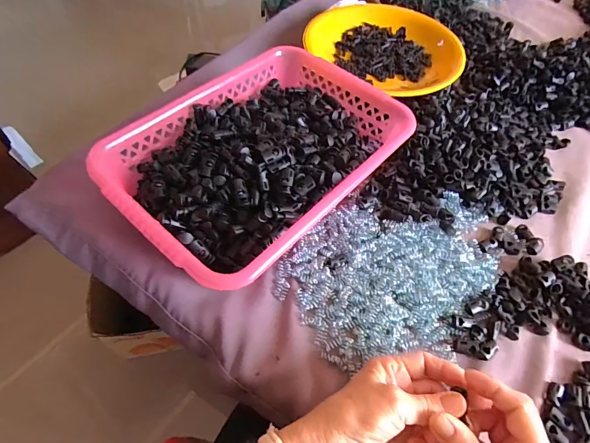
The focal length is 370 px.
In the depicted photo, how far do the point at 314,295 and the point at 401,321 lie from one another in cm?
8.6

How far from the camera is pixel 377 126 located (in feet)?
1.490

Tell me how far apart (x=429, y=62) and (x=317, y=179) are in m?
0.380

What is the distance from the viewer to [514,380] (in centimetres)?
33.0

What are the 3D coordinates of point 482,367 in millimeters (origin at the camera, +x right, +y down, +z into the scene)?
(173, 135, 336)

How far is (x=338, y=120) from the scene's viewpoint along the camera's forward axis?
0.445 metres

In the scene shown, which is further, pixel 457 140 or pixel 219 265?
pixel 457 140

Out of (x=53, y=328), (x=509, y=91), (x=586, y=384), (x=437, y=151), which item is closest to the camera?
(x=586, y=384)

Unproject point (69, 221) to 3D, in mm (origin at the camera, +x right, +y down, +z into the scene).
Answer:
(-242, 0, 397)

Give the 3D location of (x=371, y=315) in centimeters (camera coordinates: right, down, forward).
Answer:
(7.3, 8.9, 34.7)

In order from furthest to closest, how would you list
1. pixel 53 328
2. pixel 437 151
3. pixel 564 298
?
1. pixel 53 328
2. pixel 437 151
3. pixel 564 298

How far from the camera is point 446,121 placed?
1.589 ft

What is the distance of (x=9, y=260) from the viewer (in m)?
0.900

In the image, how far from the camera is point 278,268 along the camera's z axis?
37.6cm

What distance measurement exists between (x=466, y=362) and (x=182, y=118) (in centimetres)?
38.8

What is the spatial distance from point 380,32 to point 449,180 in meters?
0.341

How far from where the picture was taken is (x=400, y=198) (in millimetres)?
423

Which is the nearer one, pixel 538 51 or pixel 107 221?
pixel 107 221

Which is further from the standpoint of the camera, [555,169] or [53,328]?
[53,328]

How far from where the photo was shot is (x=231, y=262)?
0.357 m

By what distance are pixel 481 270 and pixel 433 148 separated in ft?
0.523

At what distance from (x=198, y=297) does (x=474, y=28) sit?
25.23 inches

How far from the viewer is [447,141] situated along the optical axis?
45.6 cm
